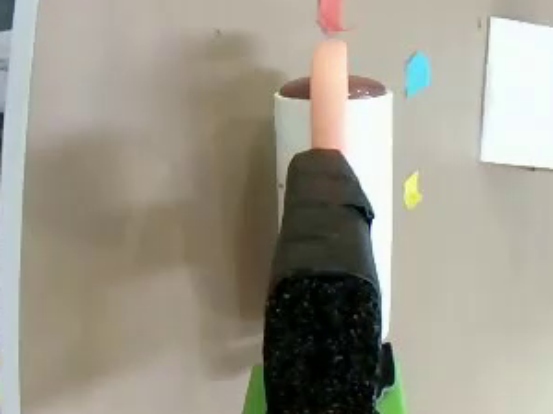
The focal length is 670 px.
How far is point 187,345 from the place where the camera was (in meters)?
0.26

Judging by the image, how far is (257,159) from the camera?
275mm

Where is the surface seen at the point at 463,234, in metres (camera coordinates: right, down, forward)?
(0.127, 0.019, 0.442)

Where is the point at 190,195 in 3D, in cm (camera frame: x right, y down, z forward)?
(-3.2, -0.4, 24.9)

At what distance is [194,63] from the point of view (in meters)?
0.24

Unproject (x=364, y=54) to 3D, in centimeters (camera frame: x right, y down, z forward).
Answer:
(4.4, -7.6, 32.6)

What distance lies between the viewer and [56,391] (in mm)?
212

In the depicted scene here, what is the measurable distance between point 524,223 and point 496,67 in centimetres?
16.0

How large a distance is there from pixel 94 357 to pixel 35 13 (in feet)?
0.38

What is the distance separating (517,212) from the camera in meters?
0.52

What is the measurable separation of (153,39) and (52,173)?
60 millimetres

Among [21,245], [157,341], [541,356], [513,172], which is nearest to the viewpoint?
[21,245]

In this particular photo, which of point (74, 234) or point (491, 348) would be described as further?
point (491, 348)

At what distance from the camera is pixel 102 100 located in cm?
21.4

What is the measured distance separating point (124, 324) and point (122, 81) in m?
0.09

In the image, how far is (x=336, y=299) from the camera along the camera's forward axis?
101mm

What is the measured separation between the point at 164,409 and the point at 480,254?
29.6 centimetres

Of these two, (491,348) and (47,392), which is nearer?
(47,392)

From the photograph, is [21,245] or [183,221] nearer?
[21,245]

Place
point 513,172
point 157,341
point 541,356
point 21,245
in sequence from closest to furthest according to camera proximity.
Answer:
point 21,245
point 157,341
point 513,172
point 541,356

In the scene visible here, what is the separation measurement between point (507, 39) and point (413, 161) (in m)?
0.14

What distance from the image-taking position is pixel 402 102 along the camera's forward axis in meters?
0.36

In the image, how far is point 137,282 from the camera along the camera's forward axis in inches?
9.23
